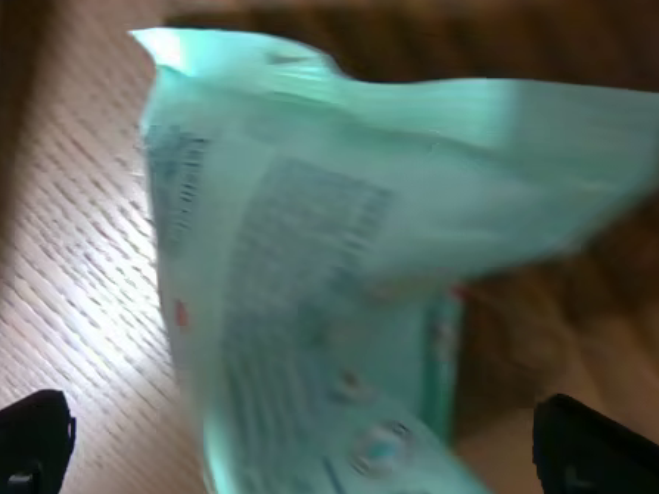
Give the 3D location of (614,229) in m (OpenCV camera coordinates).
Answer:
(0.064, -0.004, 0.111)

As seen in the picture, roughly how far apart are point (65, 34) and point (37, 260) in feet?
0.183

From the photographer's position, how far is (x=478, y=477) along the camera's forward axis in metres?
0.138

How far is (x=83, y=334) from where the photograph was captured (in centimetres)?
12.6

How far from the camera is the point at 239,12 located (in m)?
0.098

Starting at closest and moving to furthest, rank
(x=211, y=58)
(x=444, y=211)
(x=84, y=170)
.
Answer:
(x=444, y=211) < (x=211, y=58) < (x=84, y=170)

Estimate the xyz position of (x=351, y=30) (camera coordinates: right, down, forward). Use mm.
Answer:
(4, -44, 98)

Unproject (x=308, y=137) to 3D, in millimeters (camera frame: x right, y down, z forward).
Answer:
(-3, -16, 69)

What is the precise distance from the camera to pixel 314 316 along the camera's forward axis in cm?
7.4

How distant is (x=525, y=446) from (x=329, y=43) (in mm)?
116

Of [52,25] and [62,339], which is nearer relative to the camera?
[52,25]

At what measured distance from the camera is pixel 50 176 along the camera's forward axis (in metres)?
0.111

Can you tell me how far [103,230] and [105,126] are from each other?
2.6 centimetres

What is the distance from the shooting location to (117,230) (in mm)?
115

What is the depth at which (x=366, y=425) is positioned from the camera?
0.308 feet

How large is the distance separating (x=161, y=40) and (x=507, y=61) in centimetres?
7.0

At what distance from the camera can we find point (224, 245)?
0.239 feet

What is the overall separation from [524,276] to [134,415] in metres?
0.112

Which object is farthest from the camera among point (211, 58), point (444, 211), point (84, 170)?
point (84, 170)

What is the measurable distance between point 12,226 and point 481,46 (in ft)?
0.386

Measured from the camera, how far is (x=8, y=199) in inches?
4.46

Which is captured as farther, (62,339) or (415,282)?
(62,339)

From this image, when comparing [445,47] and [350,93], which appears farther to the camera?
[445,47]
